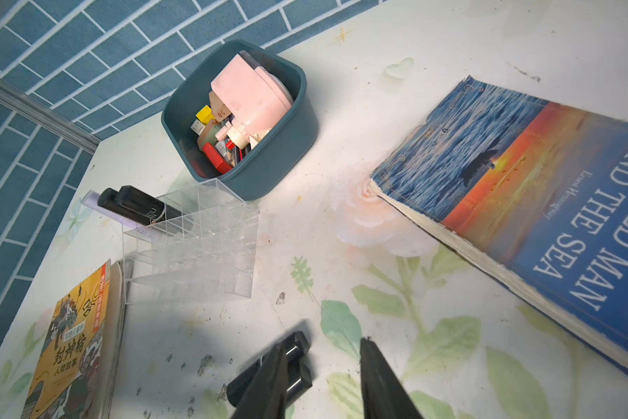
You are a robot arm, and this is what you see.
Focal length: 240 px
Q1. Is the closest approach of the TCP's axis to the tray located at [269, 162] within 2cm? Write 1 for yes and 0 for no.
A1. 0

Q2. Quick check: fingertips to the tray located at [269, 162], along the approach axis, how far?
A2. 19.8cm

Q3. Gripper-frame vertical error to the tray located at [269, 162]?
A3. up: 2.1cm

